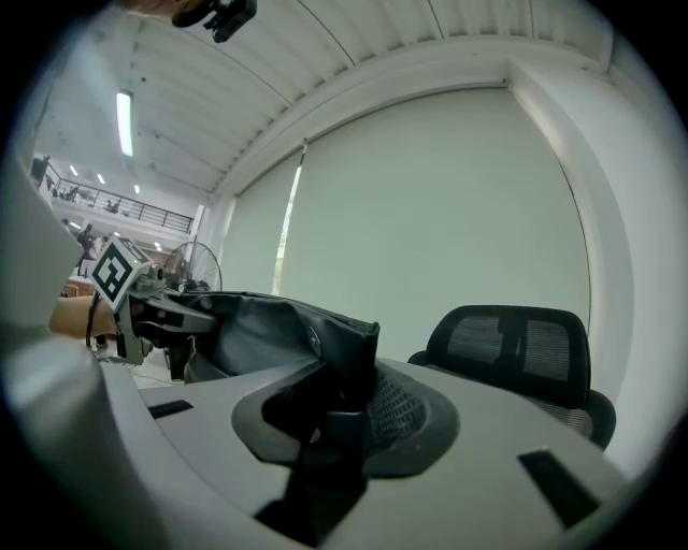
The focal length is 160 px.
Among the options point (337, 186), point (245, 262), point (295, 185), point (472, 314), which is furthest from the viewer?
point (245, 262)

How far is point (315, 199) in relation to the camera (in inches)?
45.35

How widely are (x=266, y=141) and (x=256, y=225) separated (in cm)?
102.9

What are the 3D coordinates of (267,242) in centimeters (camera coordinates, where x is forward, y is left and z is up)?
(144.4, 76.9, 32.7)

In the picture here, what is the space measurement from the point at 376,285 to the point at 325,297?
0.33m

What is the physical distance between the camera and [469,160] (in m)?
0.60

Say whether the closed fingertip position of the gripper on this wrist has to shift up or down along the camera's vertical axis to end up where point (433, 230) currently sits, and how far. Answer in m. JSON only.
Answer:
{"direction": "up", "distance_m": 0.262}

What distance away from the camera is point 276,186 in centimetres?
157.1

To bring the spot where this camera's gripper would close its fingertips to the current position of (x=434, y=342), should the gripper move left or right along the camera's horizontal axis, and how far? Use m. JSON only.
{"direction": "right", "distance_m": 0.232}

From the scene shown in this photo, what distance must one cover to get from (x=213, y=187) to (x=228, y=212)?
1047mm

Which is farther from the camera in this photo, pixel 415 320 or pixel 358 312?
pixel 358 312

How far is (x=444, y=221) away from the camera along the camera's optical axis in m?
0.65

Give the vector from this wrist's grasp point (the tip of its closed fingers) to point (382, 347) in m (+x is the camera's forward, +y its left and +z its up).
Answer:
(0.611, -0.168, -0.280)

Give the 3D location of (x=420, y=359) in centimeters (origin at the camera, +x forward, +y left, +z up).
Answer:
(44.0, -22.2, -25.2)

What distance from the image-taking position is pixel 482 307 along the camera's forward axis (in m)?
0.34

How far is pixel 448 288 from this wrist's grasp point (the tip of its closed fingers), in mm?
655

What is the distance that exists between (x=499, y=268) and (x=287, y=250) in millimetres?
1306

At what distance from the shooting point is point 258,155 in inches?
64.74

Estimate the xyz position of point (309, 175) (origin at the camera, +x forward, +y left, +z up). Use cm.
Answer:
(126.8, 33.7, 88.1)

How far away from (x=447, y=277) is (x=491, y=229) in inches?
11.33

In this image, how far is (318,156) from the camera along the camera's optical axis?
4.120ft

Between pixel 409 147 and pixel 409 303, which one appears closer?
pixel 409 303

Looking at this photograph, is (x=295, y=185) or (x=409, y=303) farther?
(x=295, y=185)

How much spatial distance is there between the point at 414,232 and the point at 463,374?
60.4 cm

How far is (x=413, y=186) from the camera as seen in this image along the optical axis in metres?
0.75

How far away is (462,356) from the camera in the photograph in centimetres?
33.3

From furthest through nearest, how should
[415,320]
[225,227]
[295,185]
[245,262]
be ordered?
1. [225,227]
2. [245,262]
3. [295,185]
4. [415,320]
